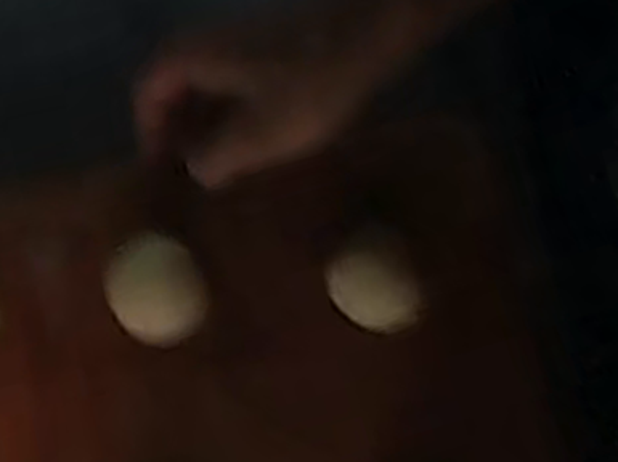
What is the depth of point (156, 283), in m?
0.524
